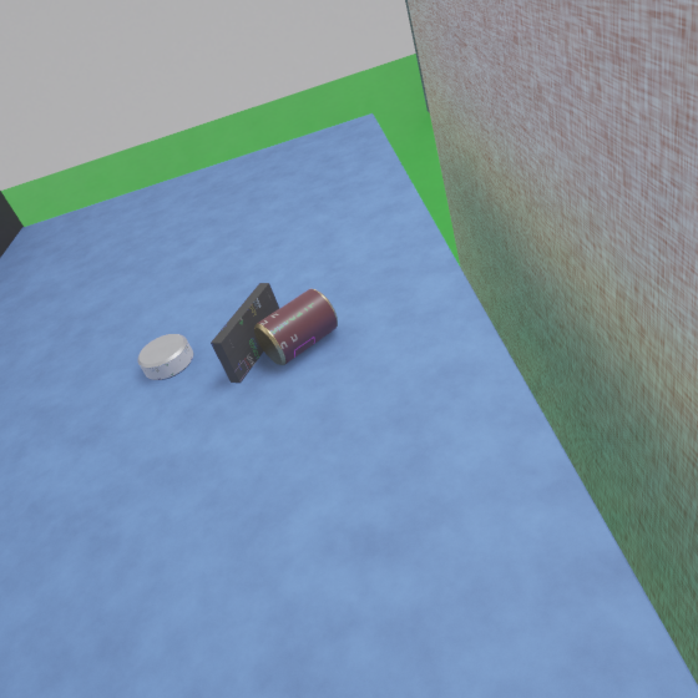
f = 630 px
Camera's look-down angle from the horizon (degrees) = 35
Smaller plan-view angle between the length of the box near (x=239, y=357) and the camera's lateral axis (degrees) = 67
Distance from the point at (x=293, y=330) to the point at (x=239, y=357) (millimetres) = 95
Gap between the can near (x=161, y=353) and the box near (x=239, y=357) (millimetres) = 102
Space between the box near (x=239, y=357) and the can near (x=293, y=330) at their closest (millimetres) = 8
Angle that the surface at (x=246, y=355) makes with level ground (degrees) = 90
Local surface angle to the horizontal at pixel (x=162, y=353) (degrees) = 1
